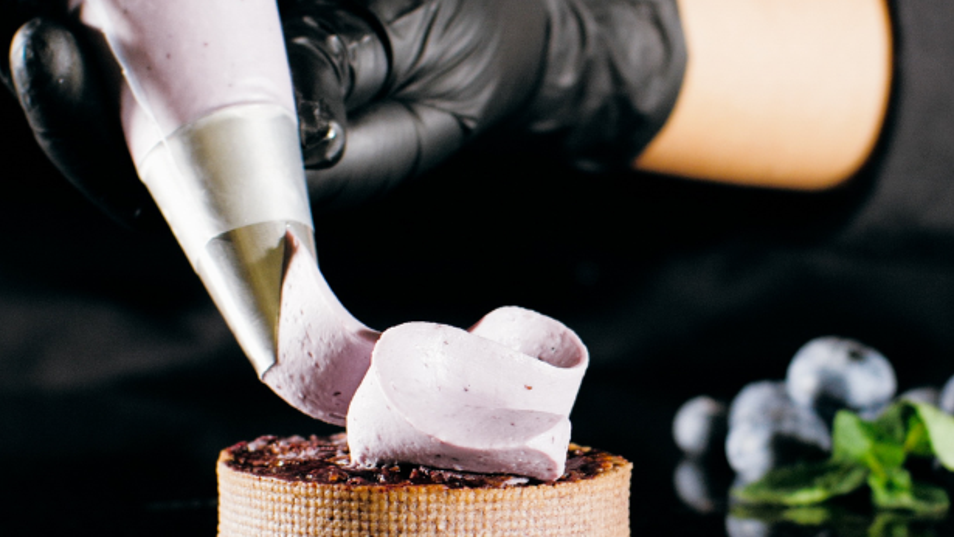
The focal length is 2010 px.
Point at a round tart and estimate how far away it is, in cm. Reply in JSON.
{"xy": [414, 523], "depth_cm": 35.4}
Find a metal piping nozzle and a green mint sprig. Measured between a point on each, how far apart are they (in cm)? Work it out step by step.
Metal piping nozzle: pixel (238, 211), depth ≈ 37.1 cm
Green mint sprig: pixel (877, 463), depth ≈ 43.4 cm
Gap in the image plane ≈ 13.5 cm
Depth gap = 43.4 - 37.1 = 6.3 cm
Total distance = √(gap in the image plane² + depth gap²) = √(13.5² + 6.3²) = 14.9 cm
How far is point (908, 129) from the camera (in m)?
0.610
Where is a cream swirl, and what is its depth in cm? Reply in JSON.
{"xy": [430, 384], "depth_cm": 35.6}
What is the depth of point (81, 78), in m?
0.389
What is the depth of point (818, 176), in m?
0.635
